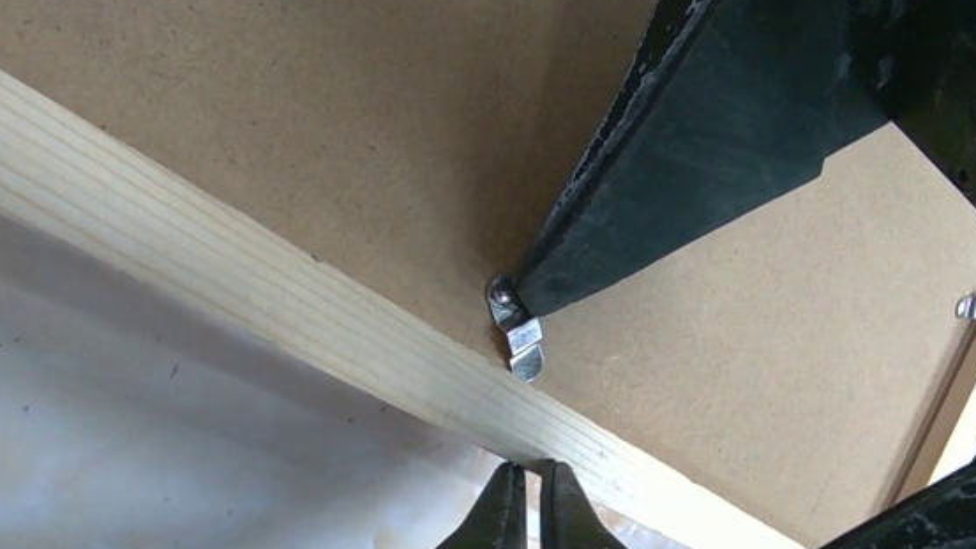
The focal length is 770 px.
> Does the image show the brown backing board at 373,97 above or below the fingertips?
above
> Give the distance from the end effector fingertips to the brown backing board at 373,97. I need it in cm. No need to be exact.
8 cm
